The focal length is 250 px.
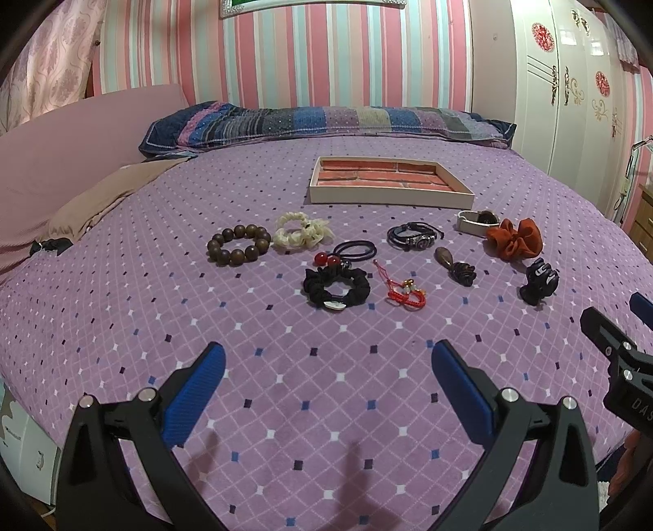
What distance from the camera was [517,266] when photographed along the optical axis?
11.57 inches

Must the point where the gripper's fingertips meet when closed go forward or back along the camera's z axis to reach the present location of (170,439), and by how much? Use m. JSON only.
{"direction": "back", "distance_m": 0.077}

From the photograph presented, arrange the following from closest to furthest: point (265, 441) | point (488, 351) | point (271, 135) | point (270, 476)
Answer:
point (270, 476), point (265, 441), point (488, 351), point (271, 135)

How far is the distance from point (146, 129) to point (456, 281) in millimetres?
1752

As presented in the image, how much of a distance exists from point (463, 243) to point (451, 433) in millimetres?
281

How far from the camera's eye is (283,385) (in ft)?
0.639

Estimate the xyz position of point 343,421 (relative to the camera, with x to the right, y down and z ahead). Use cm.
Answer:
(1.3, 12.0, 17.0)

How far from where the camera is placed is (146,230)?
42.7 cm

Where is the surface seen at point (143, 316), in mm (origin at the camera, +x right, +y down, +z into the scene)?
(-223, 60, 243)

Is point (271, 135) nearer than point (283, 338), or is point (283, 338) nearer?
point (283, 338)

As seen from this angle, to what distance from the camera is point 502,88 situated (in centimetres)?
100.5

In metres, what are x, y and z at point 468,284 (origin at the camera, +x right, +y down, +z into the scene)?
(0.170, 0.020, 0.269)

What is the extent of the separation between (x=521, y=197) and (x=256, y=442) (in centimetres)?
76.9

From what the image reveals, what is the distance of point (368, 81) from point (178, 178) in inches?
59.68

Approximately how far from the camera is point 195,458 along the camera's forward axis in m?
0.139

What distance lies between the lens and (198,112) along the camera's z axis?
4.135 ft

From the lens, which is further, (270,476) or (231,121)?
(231,121)

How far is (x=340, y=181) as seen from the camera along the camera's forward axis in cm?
56.0

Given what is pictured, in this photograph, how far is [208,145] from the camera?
1140 millimetres

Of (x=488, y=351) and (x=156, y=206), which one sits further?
(x=156, y=206)

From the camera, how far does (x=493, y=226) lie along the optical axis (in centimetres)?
34.8

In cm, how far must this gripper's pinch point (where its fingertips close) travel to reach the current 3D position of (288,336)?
11.1

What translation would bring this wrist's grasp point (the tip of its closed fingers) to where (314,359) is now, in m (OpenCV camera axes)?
(-0.010, 0.046, 0.081)

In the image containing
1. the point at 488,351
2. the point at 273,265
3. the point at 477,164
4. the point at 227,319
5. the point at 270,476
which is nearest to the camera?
the point at 270,476

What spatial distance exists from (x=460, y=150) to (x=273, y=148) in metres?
0.832

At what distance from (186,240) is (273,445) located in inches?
13.76

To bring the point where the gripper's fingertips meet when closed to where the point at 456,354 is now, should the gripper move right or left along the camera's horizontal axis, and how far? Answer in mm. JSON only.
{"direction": "right", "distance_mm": 54}
